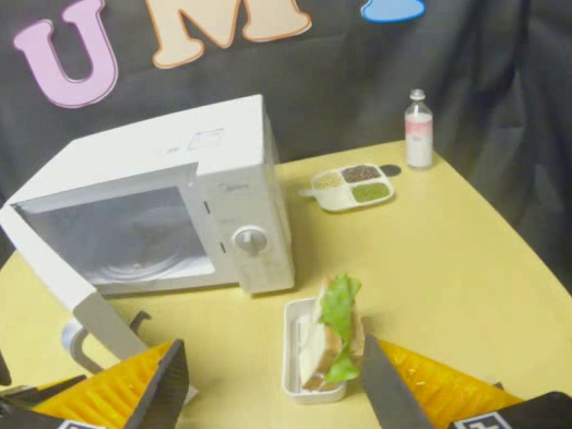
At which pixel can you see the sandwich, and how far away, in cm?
(334, 323), 33.3 cm

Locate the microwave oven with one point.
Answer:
(181, 209)

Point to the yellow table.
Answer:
[443,290]

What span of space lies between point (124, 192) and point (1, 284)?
1.978ft

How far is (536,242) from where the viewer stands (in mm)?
956

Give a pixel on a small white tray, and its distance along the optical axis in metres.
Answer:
(293, 356), 0.420 metres

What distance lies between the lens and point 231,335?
1.587 feet

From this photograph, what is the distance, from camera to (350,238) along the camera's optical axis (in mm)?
613

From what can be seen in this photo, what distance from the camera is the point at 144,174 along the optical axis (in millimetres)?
424

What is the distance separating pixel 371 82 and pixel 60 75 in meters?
0.77

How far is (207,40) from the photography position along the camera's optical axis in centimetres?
66.1

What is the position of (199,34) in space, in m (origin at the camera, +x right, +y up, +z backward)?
(-0.182, 0.437, -0.648)

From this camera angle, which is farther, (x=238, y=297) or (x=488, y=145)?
(x=488, y=145)

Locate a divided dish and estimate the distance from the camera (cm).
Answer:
[350,187], 72.4 cm

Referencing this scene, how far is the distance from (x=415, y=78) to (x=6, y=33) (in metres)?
1.07

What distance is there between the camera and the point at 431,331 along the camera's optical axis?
421 millimetres

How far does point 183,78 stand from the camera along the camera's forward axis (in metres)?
0.72

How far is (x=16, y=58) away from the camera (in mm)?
630

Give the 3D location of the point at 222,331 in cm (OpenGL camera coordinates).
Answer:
(-9.3, -19.7, -49.2)

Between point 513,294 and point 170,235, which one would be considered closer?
point 513,294

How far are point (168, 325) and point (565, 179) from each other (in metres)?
1.05

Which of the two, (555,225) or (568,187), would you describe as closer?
(568,187)

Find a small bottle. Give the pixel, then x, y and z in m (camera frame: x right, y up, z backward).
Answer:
(418, 129), at (0.278, 0.198, -0.679)
